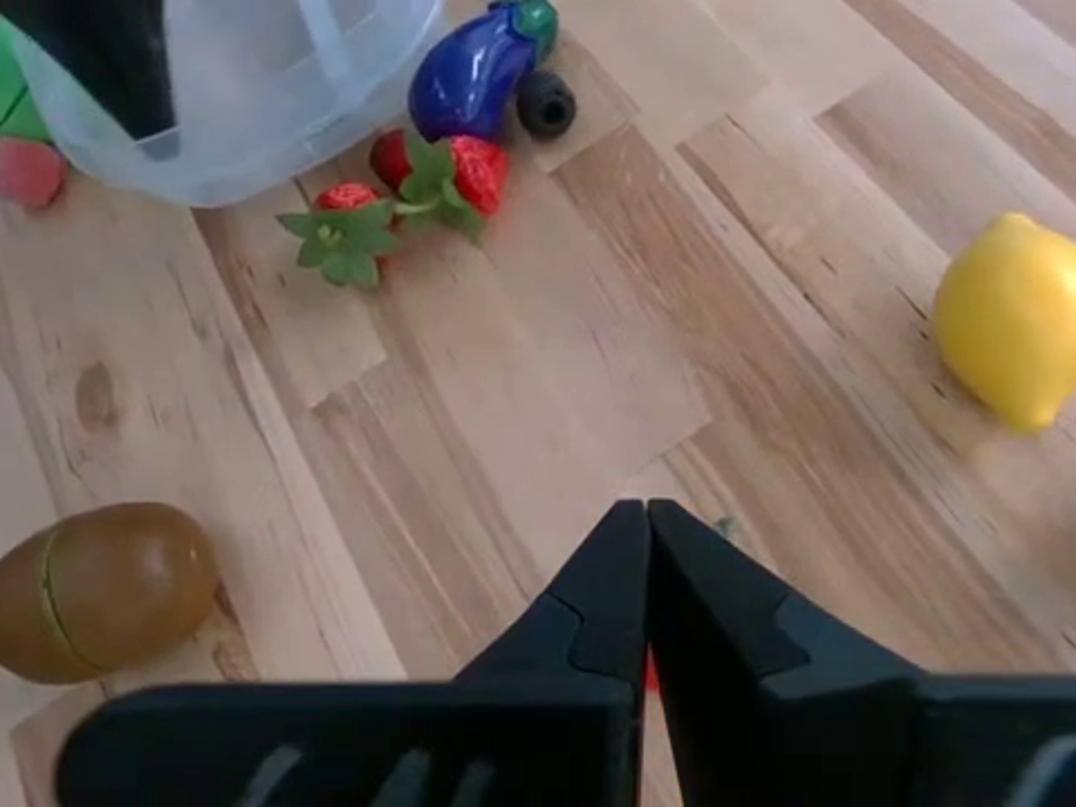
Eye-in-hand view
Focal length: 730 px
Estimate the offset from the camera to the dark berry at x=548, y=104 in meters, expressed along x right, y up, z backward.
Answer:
(-0.013, 0.115, -0.276)
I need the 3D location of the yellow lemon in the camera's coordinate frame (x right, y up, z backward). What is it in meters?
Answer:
(0.120, 0.029, -0.198)
